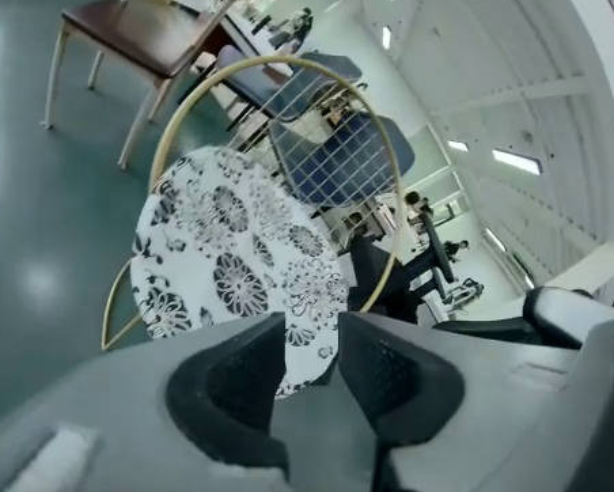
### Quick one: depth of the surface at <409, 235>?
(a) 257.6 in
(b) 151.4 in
b

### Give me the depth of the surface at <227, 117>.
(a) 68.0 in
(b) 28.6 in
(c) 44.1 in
c

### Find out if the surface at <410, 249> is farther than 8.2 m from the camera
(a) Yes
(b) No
b

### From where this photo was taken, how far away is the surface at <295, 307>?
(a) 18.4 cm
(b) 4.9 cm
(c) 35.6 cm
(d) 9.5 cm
c

